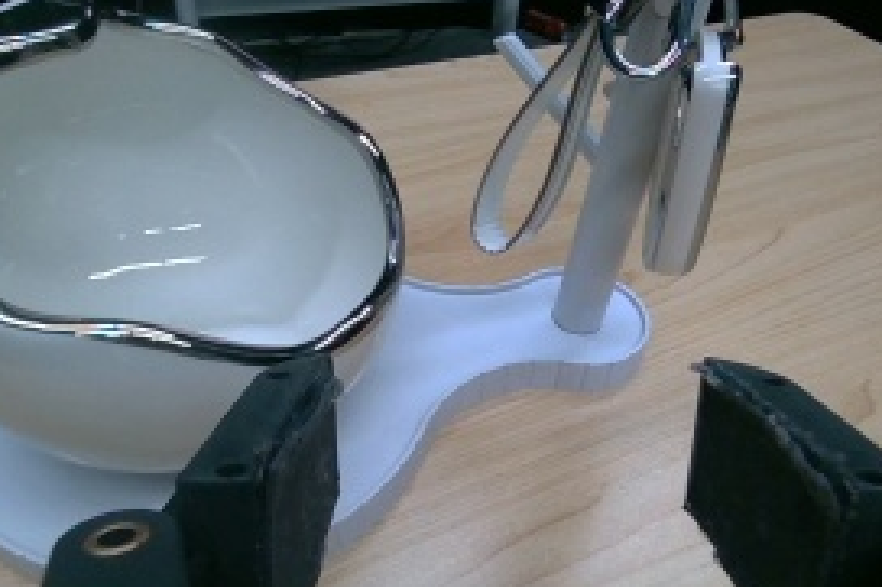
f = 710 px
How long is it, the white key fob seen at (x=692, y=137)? Roughly 6.5 cm at its longest.
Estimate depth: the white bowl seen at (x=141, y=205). 23.6 cm from the camera.
